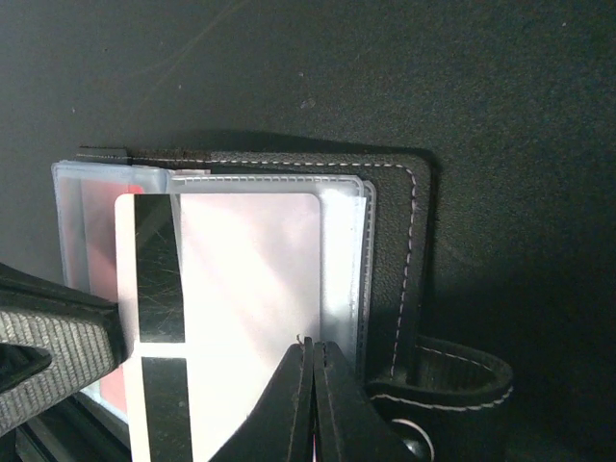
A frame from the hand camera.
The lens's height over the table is 84 millimeters.
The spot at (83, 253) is 20 millimeters above the table.
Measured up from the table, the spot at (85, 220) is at 21 millimeters.
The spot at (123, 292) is 26 millimeters above the table.
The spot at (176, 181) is 17 millimeters above the table.
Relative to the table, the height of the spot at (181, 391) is 20 millimeters.
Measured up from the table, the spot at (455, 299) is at 0 millimeters.
